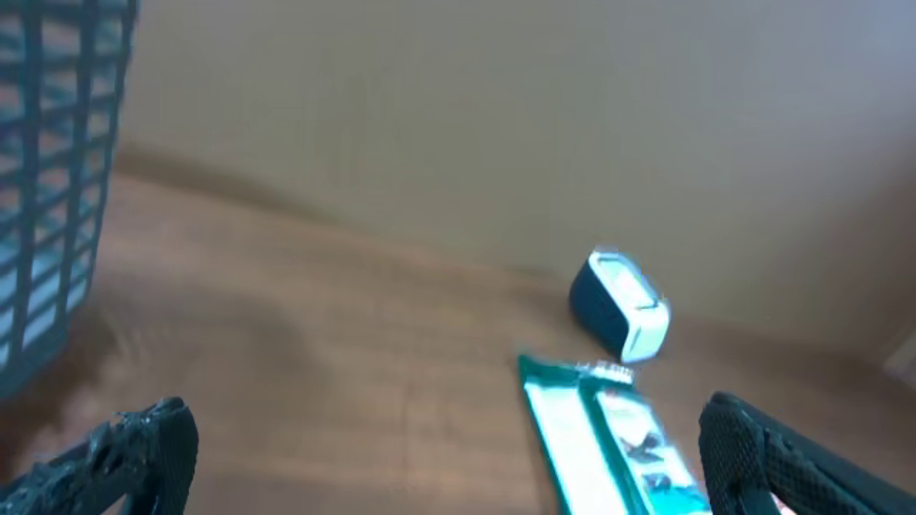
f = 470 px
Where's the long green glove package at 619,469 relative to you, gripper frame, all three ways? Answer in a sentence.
13 cm right, 24 cm down and 18 cm forward to get there.

